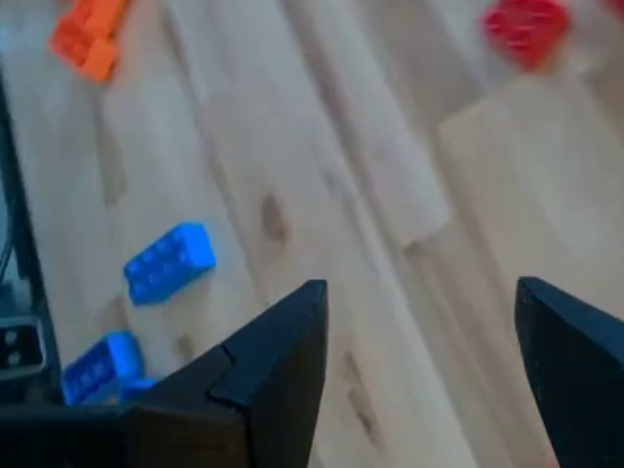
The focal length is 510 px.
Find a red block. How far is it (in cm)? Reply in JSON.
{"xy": [524, 22], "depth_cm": 24.0}
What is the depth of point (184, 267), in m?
0.33
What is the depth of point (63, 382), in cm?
38.0
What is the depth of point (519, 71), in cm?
25.6
